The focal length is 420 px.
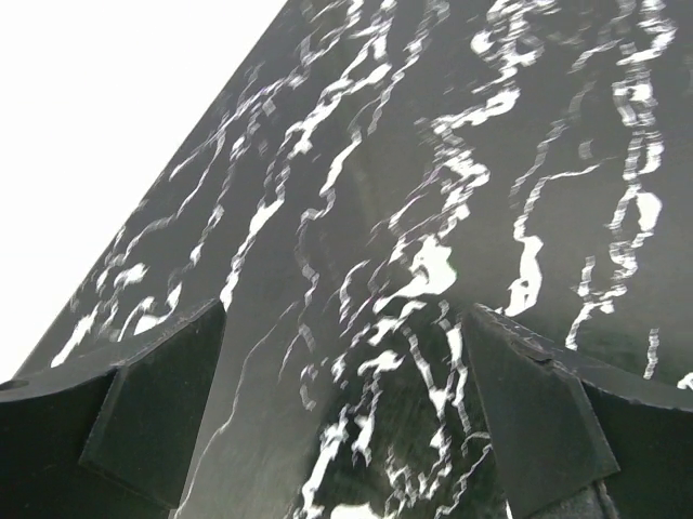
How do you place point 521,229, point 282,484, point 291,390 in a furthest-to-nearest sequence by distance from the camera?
1. point 521,229
2. point 291,390
3. point 282,484

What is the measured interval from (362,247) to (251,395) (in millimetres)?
111

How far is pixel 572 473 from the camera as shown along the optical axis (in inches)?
3.16

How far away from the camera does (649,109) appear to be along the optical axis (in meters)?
0.279

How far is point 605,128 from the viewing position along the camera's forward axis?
279 mm

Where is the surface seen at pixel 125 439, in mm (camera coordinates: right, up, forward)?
(-45, -36, 85)

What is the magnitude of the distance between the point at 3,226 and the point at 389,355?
0.274 meters

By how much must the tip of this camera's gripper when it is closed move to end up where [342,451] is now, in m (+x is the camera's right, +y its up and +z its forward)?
(-0.001, -0.075, 0.062)

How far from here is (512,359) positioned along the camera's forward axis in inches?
4.29

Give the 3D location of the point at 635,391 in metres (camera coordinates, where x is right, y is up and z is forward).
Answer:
(0.052, -0.023, 0.076)

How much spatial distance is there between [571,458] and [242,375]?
0.639 ft

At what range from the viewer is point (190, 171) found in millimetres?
340

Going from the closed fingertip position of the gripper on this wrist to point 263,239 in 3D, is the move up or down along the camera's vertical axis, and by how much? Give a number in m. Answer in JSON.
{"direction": "up", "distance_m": 0.036}

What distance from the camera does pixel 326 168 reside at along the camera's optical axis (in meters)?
0.311

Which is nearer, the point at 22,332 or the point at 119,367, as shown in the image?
the point at 119,367

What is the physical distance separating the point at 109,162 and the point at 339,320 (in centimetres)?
24.2

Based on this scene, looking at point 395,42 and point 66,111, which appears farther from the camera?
point 395,42

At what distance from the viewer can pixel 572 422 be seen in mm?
80

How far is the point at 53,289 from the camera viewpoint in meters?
0.307

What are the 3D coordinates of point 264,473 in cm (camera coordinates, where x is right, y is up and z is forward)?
(-4.2, -10.7, 21.4)

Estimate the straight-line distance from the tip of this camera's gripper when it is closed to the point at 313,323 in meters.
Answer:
0.104

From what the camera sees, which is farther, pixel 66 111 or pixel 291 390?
pixel 66 111

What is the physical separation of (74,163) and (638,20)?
450 mm

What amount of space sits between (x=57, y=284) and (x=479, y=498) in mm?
311

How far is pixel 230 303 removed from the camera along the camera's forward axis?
0.269 m

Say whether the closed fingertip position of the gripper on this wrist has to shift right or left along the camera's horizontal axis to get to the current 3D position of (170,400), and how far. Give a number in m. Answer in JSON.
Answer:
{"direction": "left", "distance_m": 0.043}

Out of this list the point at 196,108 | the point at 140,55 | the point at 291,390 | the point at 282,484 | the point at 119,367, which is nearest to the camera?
the point at 119,367
